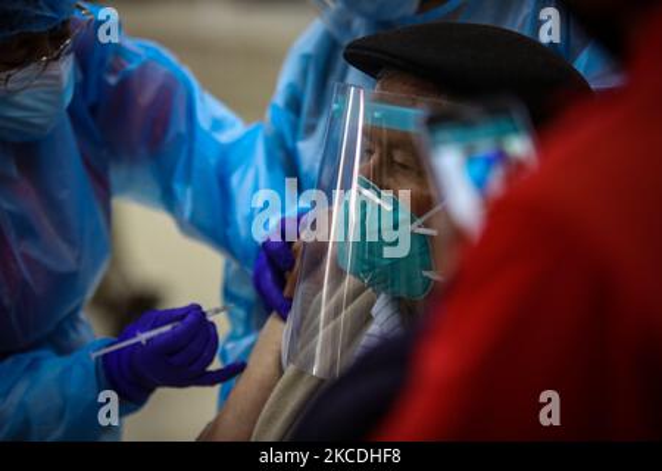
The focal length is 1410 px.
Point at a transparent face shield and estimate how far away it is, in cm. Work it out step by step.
Location: (364, 233)
Endpoints: (331, 377), (390, 94)
Apparent span = √((390 - 331)² + (377 - 94)²) = 289 px
True span ≈ 23.6 cm
Distance = focal length · true span / apparent span = 1410 · 23.6 / 289 = 115.1 cm
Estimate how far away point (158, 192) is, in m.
1.611
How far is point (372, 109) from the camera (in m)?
1.143
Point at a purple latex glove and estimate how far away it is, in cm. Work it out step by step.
Location: (166, 355)
Endpoints: (106, 373), (216, 340)
Apparent span = √((216 - 106)² + (373 - 340)²) = 115 px
True span ≈ 10.8 cm
Distance = focal length · true span / apparent span = 1410 · 10.8 / 115 = 132.4 cm
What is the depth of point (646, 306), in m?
0.795
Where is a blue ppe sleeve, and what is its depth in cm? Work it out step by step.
Location: (178, 143)
Endpoints: (84, 43), (255, 255)
Apparent span = √((255 - 84)² + (255 - 43)²) = 272 px
True span ≈ 30.1 cm
Distance = focal length · true span / apparent span = 1410 · 30.1 / 272 = 156.0 cm
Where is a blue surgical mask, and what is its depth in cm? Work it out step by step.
Location: (384, 245)
Endpoints: (350, 192), (418, 298)
Apparent span = √((418 - 350)² + (298 - 192)²) = 126 px
True span ≈ 10.2 cm
Distance = focal length · true span / apparent span = 1410 · 10.2 / 126 = 114.1 cm
